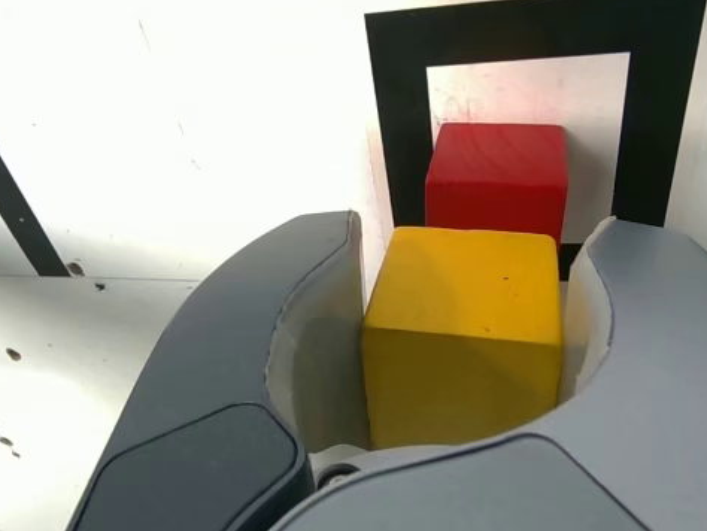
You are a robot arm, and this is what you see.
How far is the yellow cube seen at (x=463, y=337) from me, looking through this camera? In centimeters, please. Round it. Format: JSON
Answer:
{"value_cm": 11}
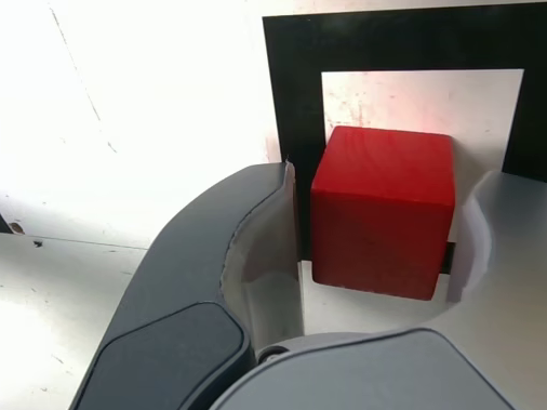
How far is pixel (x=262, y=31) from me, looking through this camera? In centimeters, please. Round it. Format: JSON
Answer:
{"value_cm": 14}
